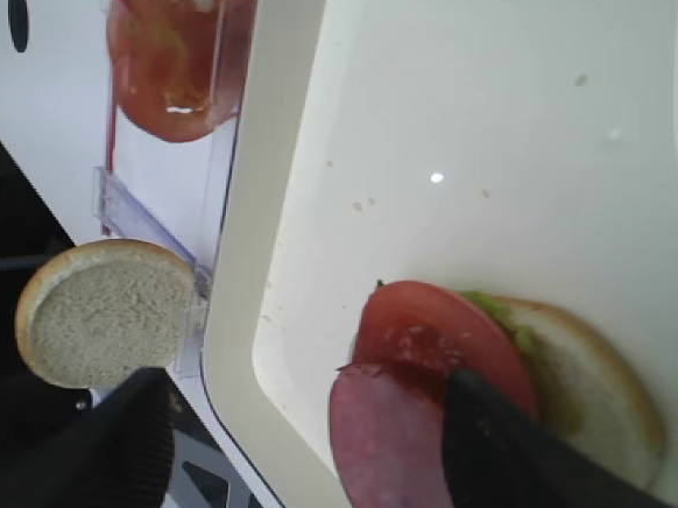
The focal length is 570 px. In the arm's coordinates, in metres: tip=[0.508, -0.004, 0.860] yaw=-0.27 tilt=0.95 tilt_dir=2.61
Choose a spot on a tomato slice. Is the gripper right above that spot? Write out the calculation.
Tomato slice: at (433, 332)
Spot straight below the gripper: (426, 373)
Gap right in the image ≈ -0.008 m
Gap up in the image ≈ 0.006 m
Image right, in the arm's axes = (cos(yaw), sin(yaw)) = (cos(-0.27), sin(-0.27)) = (0.964, -0.267)
Image up, in the arm's axes = (-sin(yaw), cos(yaw)) = (0.267, 0.964)
Move = gap right · image right + gap up · image up = -0.008 · (0.964, -0.267) + 0.006 · (0.267, 0.964) = (-0.006, 0.008) m
Goal = tip + move = (0.508, -0.004) + (-0.006, 0.008) = (0.502, 0.004) m
Distance to move = √((-0.006)² + 0.008²) = 0.010 m
Lined up (within 0.02 m)? 0.010 < 0.02, so yes
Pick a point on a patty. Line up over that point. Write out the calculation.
Patty: at (393, 460)
Spot straight below the gripper: (426, 373)
Gap right in the image ≈ -0.011 m
Gap up in the image ≈ -0.029 m
Image right, in the arm's axes = (cos(yaw), sin(yaw)) = (cos(-0.27), sin(-0.27)) = (0.964, -0.267)
Image up, in the arm's axes = (-sin(yaw), cos(yaw)) = (0.267, 0.964)
Move = gap right · image right + gap up · image up = -0.011 · (0.964, -0.267) + (-0.029) · (0.267, 0.964) = (-0.018, -0.025) m
Goal = tip + move = (0.508, -0.004) + (-0.018, -0.025) = (0.490, -0.029) m
Distance to move = √((-0.018)² + (-0.025)²) = 0.031 m
Lined up already (within 0.02 m)? 0.031 ≥ 0.02, so no
